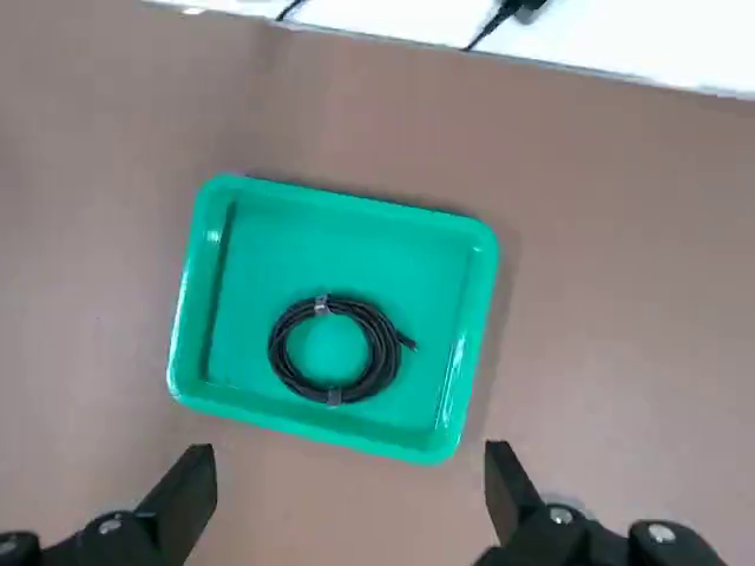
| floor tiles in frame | no |
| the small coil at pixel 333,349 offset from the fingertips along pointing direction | 36.0 centimeters |
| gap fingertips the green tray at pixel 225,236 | 42.3 centimeters |
